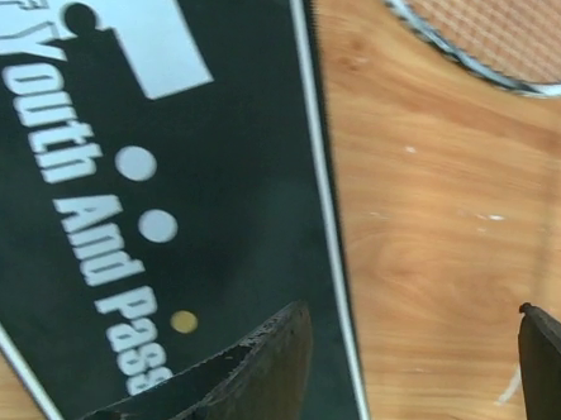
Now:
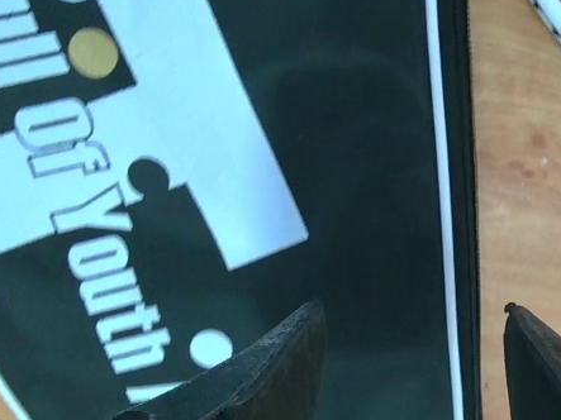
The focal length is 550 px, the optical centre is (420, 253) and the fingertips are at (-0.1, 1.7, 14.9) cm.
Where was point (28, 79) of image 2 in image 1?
out of view
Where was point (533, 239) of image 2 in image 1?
[363, 117]
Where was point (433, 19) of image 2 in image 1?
out of view
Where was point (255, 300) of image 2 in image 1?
[171, 122]
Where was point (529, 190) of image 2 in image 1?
[356, 80]
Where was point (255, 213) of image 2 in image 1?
[168, 56]
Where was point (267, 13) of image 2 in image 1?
out of view
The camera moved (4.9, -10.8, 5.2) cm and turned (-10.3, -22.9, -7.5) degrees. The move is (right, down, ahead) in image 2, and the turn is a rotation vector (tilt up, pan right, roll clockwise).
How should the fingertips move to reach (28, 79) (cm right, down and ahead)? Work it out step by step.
In image 1: out of view, so can't triangulate
Depth by eye ~ 14.0 cm
Right of the camera = (x - centre x) * depth / focal length = (28 - 420) * 14.0 / 550 = -10.0 cm
Down from the camera = (y - centre y) * depth / focal length = (79 - 253) * 14.0 / 550 = -4.4 cm
Offset = (right, down, depth) - fingertips = (-10.0, -4.4, 14.0) - (-0.1, 1.7, 14.9) = (-9.9, -6.1, -0.9) cm
Between the fingers? no
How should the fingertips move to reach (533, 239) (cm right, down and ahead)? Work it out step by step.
In image 1: (363, 117)
Lens distortion: small
Corrected for the turn = (363, 117) rotated by (10.3, 22.9, 7.5) degrees = (620, 4)
Shift in y = 4 - 239 = -235 px
Pixels from centre = 4 - 253 = -249 px
Depth = (focal length * move down - pixels from centre * move ahead) / shift = (550 * (-10.8) - (-249) * 5.2) / (-235) = (-5940 - (-1294.8)) / (-235) = -4645.2 / (-235) = 19.8 cm
Right of the camera = (x - centre x) * depth / focal length = (533 - 420) * 19.8 / 550 = 4.1 cm
Down from the camera = (y - centre y) * depth / focal length = (239 - 253) * 19.8 / 550 = -0.5 cm
Offset = (right, down, depth) - fingertips = (4.1, -0.5, 19.8) - (-0.1, 1.7, 14.9) = (4.2, -2.2, 4.9) cm
Between the fingers? no
